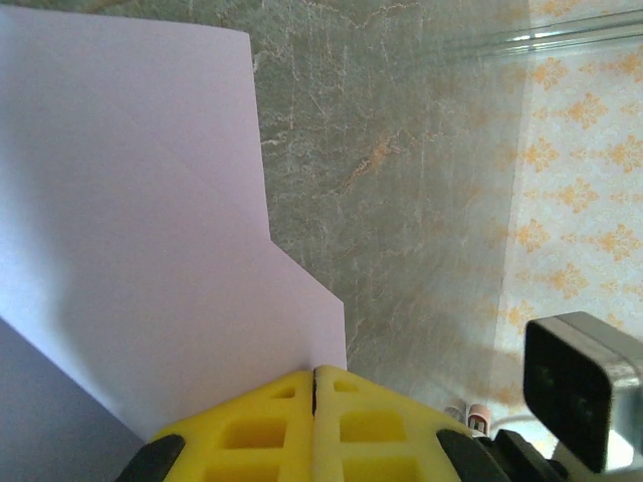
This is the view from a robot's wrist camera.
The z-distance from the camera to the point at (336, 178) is 13.8 cm.
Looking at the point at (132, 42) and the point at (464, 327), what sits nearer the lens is the point at (132, 42).
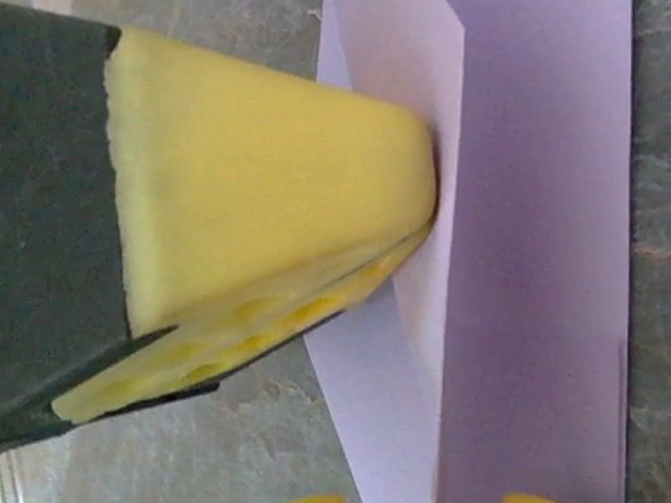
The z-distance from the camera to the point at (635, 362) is 9.1 cm.
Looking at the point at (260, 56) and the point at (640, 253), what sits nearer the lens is the point at (640, 253).
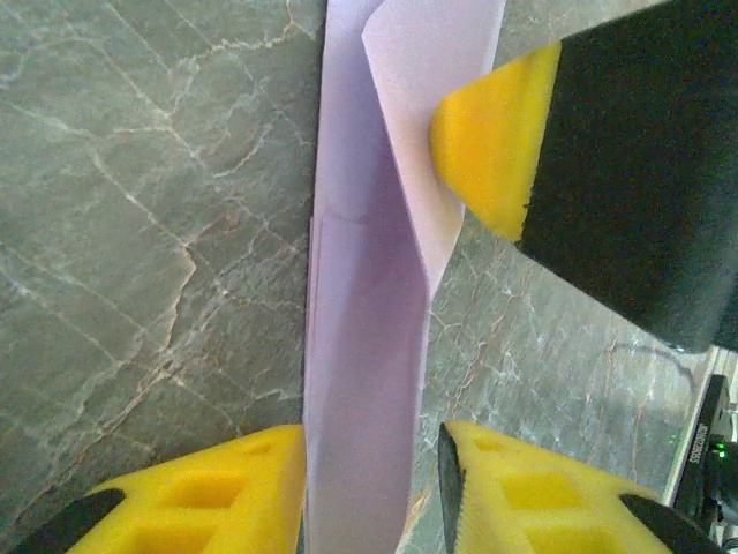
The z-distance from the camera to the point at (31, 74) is 6.9 cm.
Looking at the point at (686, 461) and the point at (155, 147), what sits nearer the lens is the point at (155, 147).
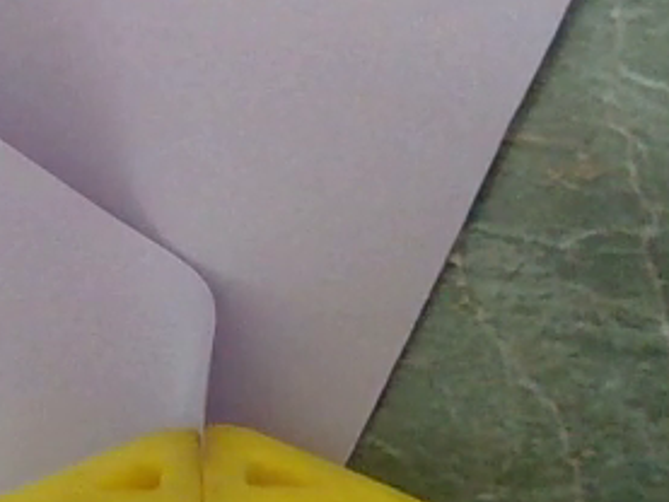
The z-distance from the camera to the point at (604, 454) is 8.9 cm.
